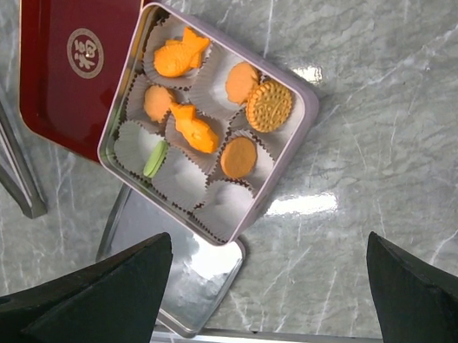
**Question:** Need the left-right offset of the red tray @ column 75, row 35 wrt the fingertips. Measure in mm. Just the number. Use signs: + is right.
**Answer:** -241

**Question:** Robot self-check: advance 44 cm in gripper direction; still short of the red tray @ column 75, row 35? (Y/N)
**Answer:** N

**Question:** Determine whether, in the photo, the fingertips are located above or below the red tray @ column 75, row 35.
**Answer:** below

